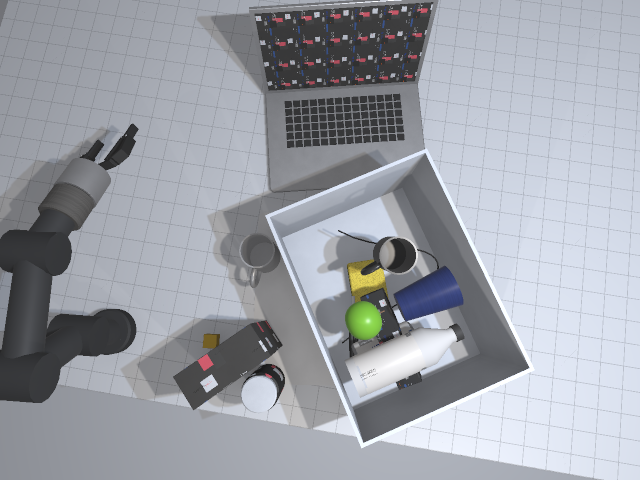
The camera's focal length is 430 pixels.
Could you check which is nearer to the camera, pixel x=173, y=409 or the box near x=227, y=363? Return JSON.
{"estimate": "box near x=227, y=363"}
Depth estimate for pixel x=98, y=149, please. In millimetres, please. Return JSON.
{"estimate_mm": 882}
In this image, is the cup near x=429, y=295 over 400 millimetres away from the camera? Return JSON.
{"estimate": true}
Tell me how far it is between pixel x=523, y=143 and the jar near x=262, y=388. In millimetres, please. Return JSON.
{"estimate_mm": 767}
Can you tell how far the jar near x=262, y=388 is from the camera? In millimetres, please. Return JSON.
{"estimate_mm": 750}
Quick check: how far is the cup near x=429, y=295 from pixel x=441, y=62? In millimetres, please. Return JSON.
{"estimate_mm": 577}
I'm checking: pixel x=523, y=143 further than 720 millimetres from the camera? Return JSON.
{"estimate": true}
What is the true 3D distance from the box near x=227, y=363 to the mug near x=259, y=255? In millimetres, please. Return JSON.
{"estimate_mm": 287}
